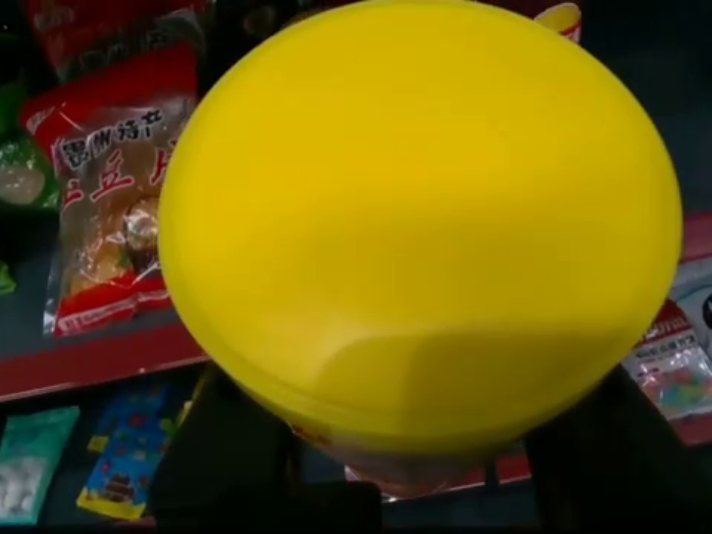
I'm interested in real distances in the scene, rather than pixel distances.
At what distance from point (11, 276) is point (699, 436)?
0.90m

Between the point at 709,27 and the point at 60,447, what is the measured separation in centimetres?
114.9

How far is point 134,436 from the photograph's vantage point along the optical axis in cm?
81.2

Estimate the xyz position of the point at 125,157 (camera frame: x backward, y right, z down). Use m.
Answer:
(-0.446, -0.211, -0.099)

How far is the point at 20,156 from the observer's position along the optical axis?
1.765 ft

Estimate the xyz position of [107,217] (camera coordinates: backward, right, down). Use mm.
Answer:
(-430, -219, -44)

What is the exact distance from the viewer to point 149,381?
0.88 m

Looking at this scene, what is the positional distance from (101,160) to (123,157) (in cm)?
2.5

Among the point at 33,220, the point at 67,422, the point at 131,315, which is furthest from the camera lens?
the point at 67,422

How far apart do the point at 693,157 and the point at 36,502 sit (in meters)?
1.00

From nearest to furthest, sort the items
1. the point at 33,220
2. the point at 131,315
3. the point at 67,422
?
the point at 131,315
the point at 33,220
the point at 67,422

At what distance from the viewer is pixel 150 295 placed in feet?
1.37

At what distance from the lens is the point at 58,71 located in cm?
52.9

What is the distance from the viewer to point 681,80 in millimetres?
513

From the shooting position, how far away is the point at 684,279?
0.75 metres

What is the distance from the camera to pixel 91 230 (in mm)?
431

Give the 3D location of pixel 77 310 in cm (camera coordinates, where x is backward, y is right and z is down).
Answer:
(-42.8, -24.5, 3.9)

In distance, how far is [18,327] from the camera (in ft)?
1.53

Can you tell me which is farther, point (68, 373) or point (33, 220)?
point (33, 220)

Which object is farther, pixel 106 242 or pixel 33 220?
pixel 33 220

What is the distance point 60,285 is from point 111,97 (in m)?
0.19

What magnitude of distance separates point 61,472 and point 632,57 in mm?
1049
